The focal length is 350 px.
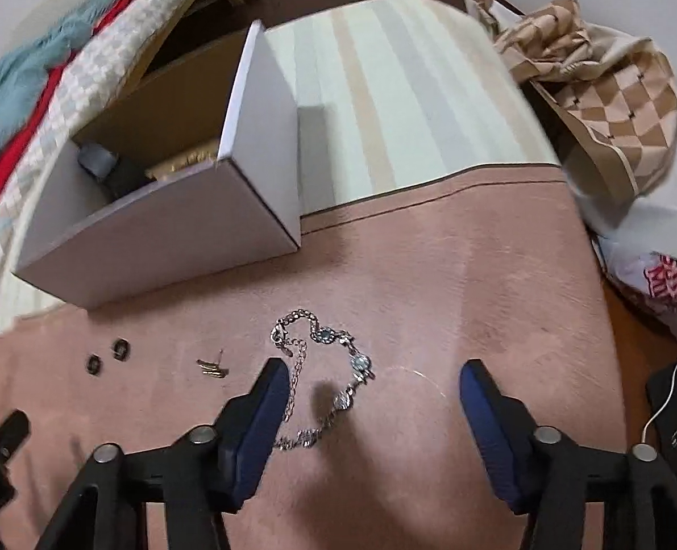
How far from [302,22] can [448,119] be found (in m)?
0.220

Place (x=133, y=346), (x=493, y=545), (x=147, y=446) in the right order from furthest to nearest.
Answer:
(x=133, y=346) > (x=147, y=446) > (x=493, y=545)

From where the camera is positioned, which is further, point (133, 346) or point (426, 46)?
point (426, 46)

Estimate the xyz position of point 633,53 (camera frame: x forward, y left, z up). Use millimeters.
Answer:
(337, -482, 382)

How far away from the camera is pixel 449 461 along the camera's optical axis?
11.6cm

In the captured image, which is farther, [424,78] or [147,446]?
[424,78]

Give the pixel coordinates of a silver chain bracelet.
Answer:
(331, 373)

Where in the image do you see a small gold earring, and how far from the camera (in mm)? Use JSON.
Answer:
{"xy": [213, 369], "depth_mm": 161}

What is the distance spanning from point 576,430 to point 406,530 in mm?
79

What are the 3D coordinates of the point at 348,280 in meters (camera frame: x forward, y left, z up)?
(0.159, -0.004, -0.003)

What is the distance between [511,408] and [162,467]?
8.6 centimetres

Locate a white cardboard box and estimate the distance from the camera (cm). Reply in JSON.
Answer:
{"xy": [166, 236], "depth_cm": 14.6}

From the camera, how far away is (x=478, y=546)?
0.097 metres

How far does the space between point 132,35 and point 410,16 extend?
79.0 centimetres

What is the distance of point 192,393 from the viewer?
0.522 feet

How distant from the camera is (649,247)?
37.6 centimetres

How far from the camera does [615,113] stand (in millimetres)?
401

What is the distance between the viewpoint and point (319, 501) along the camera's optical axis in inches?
4.83

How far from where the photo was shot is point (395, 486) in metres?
0.118

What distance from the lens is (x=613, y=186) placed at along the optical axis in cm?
37.6
